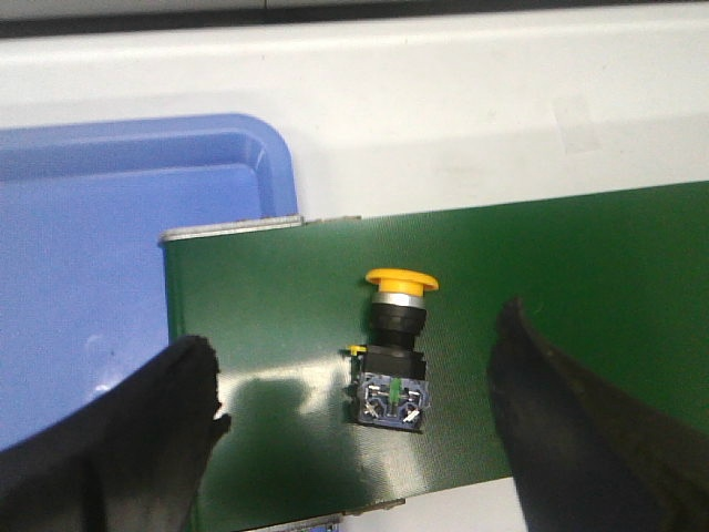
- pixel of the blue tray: (112, 255)
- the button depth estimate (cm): 27.1
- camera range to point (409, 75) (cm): 41.4
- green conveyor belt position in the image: (620, 288)
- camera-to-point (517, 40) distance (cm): 43.5
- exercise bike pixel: no exercise bike in this image
